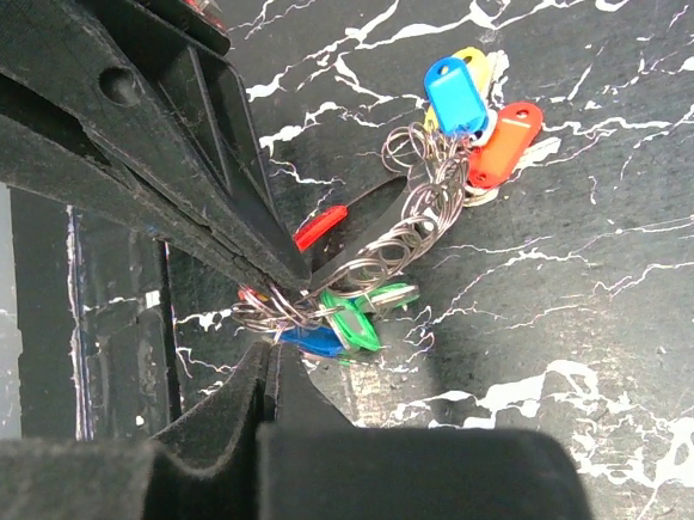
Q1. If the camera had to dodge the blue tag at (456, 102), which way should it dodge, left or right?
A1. left

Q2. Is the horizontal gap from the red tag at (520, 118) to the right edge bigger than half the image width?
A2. no

